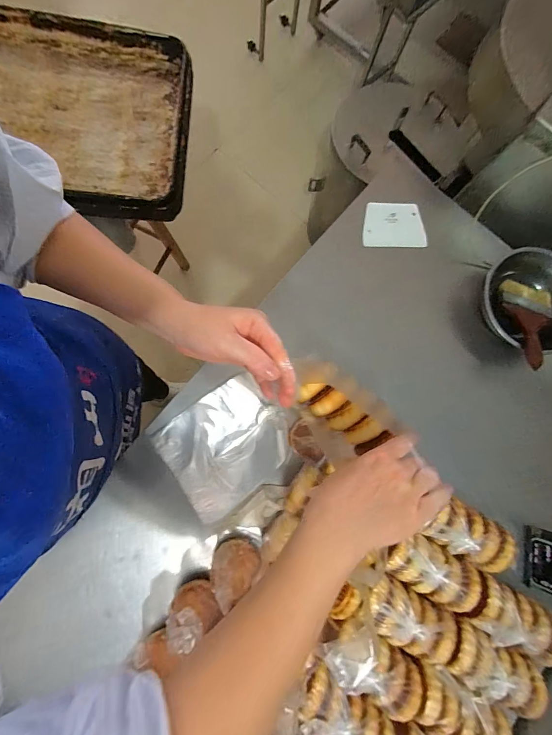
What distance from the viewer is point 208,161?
158.0 cm

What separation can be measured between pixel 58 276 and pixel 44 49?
0.77 metres

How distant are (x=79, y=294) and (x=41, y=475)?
193 mm

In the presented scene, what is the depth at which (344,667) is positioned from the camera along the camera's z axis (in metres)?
0.39

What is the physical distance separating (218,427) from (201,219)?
146.5cm

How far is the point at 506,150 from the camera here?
0.61 meters

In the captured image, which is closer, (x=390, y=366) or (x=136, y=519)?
(x=136, y=519)

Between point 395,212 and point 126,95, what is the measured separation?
63.3 centimetres

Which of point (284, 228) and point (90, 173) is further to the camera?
point (284, 228)

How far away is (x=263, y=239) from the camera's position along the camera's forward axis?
1.75 meters

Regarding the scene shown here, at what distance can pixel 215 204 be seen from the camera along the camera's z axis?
5.476 ft

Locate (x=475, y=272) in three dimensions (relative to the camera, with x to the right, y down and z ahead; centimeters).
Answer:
(41.8, -20.0, 69.7)

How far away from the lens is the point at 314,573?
10.63 inches

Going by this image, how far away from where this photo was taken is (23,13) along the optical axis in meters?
0.69

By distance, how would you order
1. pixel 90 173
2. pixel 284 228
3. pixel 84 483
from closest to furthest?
pixel 84 483, pixel 90 173, pixel 284 228

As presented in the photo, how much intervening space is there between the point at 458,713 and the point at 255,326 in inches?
24.82

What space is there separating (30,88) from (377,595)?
115.8cm

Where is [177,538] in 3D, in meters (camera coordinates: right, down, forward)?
(-0.164, 0.283, 0.558)

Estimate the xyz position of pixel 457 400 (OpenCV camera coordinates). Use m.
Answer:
(0.424, 0.077, 0.784)

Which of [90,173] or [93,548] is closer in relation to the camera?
[93,548]

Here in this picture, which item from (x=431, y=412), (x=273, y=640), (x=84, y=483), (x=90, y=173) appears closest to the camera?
(x=273, y=640)

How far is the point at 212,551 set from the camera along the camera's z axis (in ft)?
1.84

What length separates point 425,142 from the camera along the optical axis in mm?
1065
